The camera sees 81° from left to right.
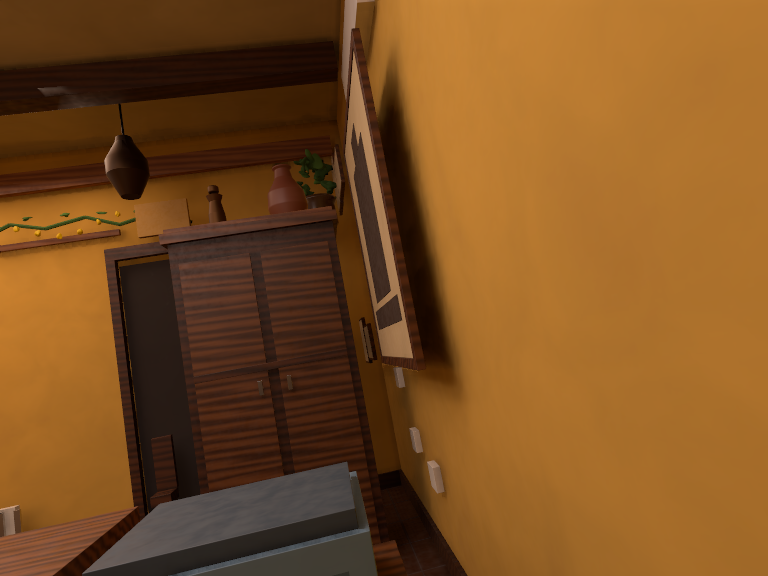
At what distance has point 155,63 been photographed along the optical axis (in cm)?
287.7

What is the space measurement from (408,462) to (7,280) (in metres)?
3.469

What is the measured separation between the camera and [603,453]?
77.4 cm

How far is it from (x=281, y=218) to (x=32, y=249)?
8.125 feet

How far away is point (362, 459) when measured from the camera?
2525 millimetres

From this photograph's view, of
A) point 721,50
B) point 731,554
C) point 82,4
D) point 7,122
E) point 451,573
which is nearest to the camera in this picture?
point 721,50

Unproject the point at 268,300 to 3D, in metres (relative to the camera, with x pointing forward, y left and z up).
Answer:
(2.585, 0.661, -0.072)

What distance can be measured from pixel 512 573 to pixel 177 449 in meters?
2.991

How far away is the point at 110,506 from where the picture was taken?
3477mm

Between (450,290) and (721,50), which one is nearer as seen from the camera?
(721,50)

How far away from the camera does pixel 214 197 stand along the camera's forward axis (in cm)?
281.4

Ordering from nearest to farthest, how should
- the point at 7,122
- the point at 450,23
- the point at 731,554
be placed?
the point at 731,554
the point at 450,23
the point at 7,122

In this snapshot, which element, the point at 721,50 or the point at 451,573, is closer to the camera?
the point at 721,50

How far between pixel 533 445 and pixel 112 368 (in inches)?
141.91

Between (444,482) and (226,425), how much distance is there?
3.950 feet

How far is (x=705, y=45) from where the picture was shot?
1.521 ft

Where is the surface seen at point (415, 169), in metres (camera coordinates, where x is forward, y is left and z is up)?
(1.684, -0.117, 0.442)

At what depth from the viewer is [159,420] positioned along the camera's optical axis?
3.557 meters

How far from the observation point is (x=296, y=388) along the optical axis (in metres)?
2.536

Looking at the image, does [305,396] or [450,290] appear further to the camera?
[305,396]

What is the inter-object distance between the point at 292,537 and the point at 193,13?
287.3 centimetres

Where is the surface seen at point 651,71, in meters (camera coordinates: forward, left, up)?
(0.537, -0.318, 0.257)

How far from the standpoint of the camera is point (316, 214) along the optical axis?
2.673 m
